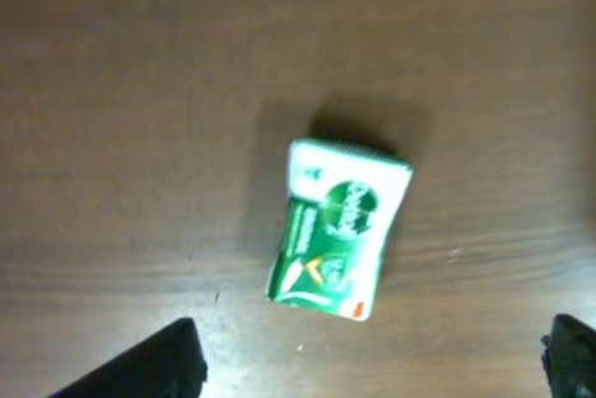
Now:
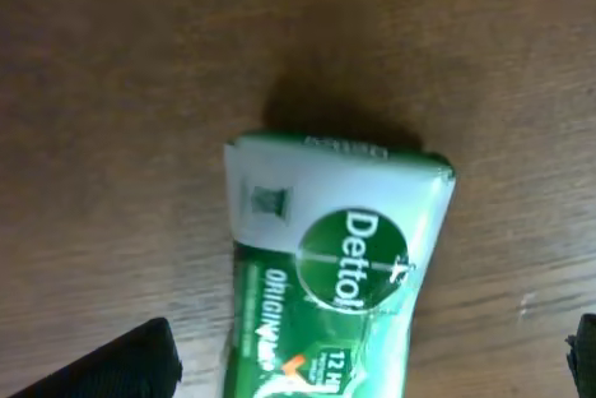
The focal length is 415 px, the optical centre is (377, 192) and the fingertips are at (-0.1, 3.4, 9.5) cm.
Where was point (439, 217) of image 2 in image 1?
[399, 191]
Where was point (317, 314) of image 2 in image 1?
[330, 236]
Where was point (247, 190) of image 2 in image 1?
[300, 167]
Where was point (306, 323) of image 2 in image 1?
[323, 240]
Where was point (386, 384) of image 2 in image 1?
[364, 283]
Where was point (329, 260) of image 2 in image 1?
[339, 206]
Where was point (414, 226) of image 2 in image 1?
[386, 193]
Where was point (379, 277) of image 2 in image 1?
[365, 218]
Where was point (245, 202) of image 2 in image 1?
[297, 173]
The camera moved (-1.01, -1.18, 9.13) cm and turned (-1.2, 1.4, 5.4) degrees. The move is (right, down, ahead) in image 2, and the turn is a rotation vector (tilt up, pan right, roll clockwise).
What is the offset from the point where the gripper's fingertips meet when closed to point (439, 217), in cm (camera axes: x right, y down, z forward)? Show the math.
In image 1: (399, 191)
Lens distortion: small
Corrected for the turn = (399, 191) rotated by (1.2, -1.4, -5.4) degrees = (388, 181)
Disparity in x = 388 - 439 = -51 px
Pixels from centre = 388 - 377 = 11 px
Depth = (focal length * move right - pixels from centre * move ahead) / disparity = (415 * (-1.01) - 11 * 9.13) / (-51) = (-419.15 - 100.43) / (-51) = -519.58 / (-51) = 10.2 cm
Right of the camera = (x - centre x) * depth / focal length = (439 - 377) * 10.2 / 415 = 1.5 cm
Down from the camera = (y - centre y) * depth / focal length = (217 - 192) * 10.2 / 415 = 0.6 cm
From the fingertips = (right, down, depth) - fingertips = (1.5, 0.6, 10.2) - (-0.1, 3.4, 9.5) = (1.6, -2.8, 0.7) cm
If I closed now, would that point be between the fingertips? no
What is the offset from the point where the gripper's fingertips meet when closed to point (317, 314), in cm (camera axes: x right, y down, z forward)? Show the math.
In image 1: (330, 236)
Lens distortion: small
Corrected for the turn = (330, 236) rotated by (1.2, -1.4, -5.4) degrees = (324, 232)
Disparity in y = 232 - 314 = -82 px
Pixels from centre = 232 - 192 = 40 px
Depth = (focal length * move down - pixels from centre * move ahead) / disparity = (415 * (-1.18) - 40 * 9.13) / (-82) = (-489.7 - 365.2) / (-82) = -854.9 / (-82) = 10.4 cm
Right of the camera = (x - centre x) * depth / focal length = (317 - 377) * 10.4 / 415 = -1.5 cm
Down from the camera = (y - centre y) * depth / focal length = (314 - 192) * 10.4 / 415 = 3.1 cm
From the fingertips = (right, down, depth) - fingertips = (-1.5, 3.1, 10.4) - (-0.1, 3.4, 9.5) = (-1.4, -0.3, 0.9) cm
If I closed now, would that point be between the fingertips? maybe
